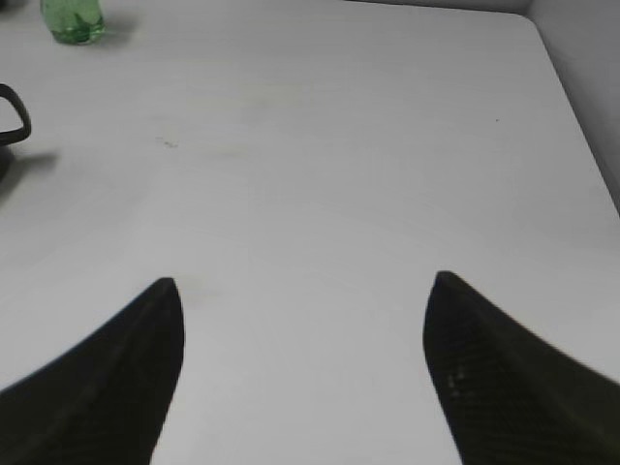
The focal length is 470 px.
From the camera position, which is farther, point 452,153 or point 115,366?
point 452,153

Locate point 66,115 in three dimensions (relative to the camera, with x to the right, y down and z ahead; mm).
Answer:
(-237, -96, 463)

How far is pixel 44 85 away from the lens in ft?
1.609

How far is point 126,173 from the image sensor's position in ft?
1.376

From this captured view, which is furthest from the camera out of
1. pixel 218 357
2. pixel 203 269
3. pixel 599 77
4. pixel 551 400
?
pixel 599 77

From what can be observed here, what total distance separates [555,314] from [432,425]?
131mm

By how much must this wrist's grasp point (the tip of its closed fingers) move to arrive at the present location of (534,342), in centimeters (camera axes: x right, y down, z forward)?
(4.2, -0.2, -3.4)

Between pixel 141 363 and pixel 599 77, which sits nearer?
pixel 141 363

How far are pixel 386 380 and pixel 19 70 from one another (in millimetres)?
481

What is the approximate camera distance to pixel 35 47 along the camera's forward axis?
531mm

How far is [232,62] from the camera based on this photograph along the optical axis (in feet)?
1.740

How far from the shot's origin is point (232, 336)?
0.332 meters

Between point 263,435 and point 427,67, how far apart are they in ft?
1.392

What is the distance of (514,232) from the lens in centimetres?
40.1

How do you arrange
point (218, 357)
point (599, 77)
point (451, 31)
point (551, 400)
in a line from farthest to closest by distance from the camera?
point (451, 31)
point (599, 77)
point (218, 357)
point (551, 400)

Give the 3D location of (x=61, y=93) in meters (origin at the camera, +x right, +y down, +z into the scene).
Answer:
(-0.253, -0.123, 0.484)

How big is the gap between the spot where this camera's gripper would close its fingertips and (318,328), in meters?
0.225

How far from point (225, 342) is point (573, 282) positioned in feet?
0.885

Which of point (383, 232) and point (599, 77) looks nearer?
point (383, 232)

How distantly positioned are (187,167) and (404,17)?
1.171 feet

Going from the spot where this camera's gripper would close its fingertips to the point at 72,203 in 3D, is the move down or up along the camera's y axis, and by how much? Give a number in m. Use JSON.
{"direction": "up", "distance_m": 0.035}

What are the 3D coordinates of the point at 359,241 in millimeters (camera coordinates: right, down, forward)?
(39, 22, 387)

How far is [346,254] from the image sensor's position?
14.93 inches

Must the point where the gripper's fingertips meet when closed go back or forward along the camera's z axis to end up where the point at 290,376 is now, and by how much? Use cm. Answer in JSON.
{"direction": "forward", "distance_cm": 19.6}

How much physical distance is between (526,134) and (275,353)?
0.333m

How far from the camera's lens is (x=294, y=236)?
38.7 cm

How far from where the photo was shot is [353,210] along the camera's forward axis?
1.335ft
